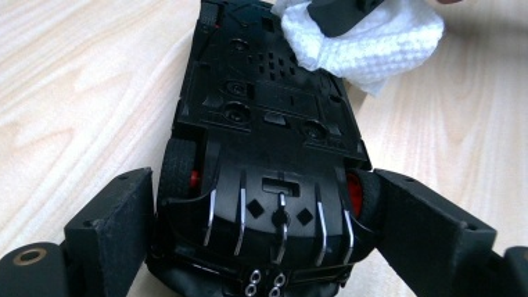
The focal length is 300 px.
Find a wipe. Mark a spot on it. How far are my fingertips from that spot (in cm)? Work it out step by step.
Where the fingertips would meet: at (259, 186), depth ≈ 11.4 cm
Wipe: at (388, 45), depth ≈ 12.2 cm
Ahead = object depth - fingertip depth = 12.2 - 11.4 = 0.8 cm
Right of the fingertips ≈ 5.3 cm
Down from the fingertips ≈ -5.7 cm
Distance = √(ahead² + right² + down²) = √(0.8² + 5.3² + (-5.7)²) = 7.8 cm
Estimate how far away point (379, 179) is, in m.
0.084
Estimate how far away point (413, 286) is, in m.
0.074
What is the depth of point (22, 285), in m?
0.050
